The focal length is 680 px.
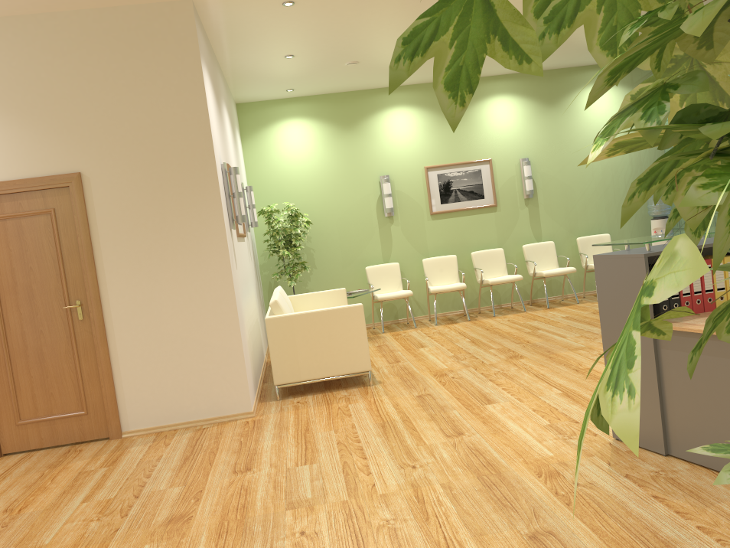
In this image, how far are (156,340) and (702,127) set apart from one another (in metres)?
5.43

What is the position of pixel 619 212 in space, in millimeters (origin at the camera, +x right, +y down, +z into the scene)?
(3794, -918, 10067)

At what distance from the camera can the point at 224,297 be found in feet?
18.0

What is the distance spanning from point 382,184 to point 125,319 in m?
4.95

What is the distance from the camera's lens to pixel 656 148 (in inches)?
397

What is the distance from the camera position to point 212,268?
17.9 ft

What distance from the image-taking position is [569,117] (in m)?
9.91

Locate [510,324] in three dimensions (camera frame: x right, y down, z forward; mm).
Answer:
(1796, 627, 8333)

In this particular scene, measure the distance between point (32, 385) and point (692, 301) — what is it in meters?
4.75

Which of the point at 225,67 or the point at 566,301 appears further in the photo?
the point at 566,301

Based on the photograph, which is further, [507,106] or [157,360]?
[507,106]

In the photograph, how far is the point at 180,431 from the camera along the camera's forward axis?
17.7 feet

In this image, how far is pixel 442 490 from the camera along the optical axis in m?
3.51

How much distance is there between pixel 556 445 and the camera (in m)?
3.93

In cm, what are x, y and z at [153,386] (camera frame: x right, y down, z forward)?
(-169, 90, 545)

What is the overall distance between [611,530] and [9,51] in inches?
206

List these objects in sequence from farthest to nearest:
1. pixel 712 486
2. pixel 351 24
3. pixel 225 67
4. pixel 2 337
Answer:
1. pixel 225 67
2. pixel 351 24
3. pixel 2 337
4. pixel 712 486

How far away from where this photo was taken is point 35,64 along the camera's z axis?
5234 mm

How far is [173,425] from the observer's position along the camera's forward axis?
5467mm

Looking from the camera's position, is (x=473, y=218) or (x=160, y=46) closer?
(x=160, y=46)

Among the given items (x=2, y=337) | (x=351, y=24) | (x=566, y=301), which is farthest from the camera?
(x=566, y=301)

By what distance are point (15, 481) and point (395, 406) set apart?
2729mm

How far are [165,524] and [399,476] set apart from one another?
1266 mm
